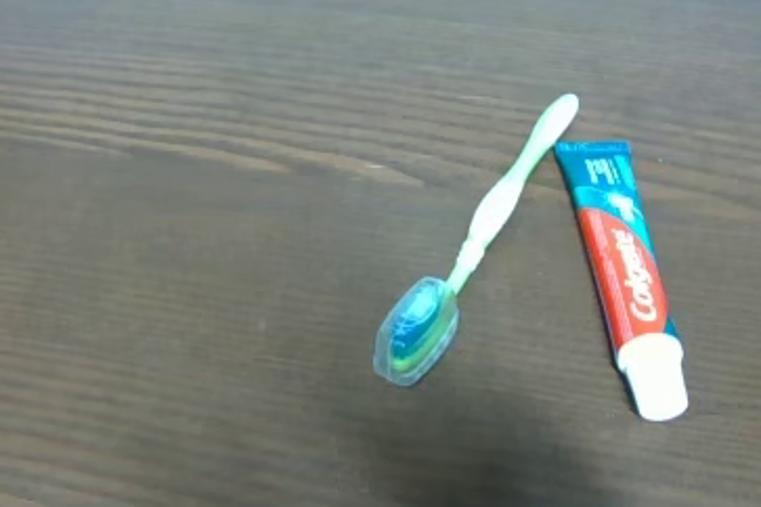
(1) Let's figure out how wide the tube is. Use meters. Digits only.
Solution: 0.022
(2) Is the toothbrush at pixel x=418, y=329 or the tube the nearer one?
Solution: toothbrush
